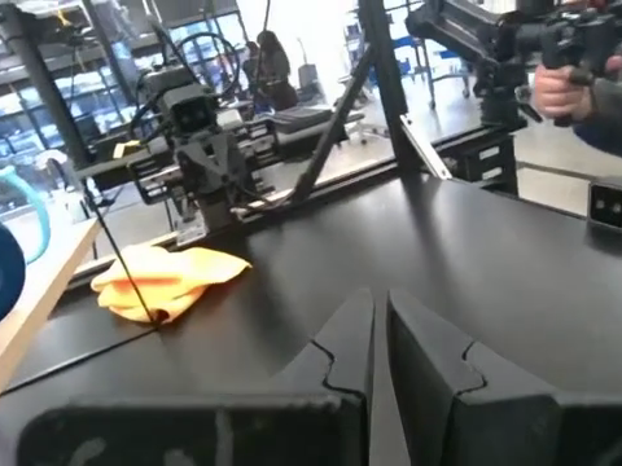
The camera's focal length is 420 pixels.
### What's nearer the camera in this picture, the surface at (x=44, y=303) or the surface at (x=601, y=92)?
the surface at (x=44, y=303)

### the surface at (x=246, y=145) further than 1 m from cam
Return a boolean.
false

### i need the depth for the surface at (x=240, y=216)
Give it in metres.
approx. 0.759 m

### If you measured straight from the surface at (x=44, y=303) to the surface at (x=86, y=372) with a ruler, what would you get, in metres?
approx. 0.227 m

### How far does the camera sit from the surface at (x=355, y=271), in metres?
approx. 0.489 m

### Depth estimate for the surface at (x=613, y=256), please. Give it in metres.
approx. 0.363 m

### Depth reading at the surface at (x=86, y=372), in metres?
approx. 0.462 m

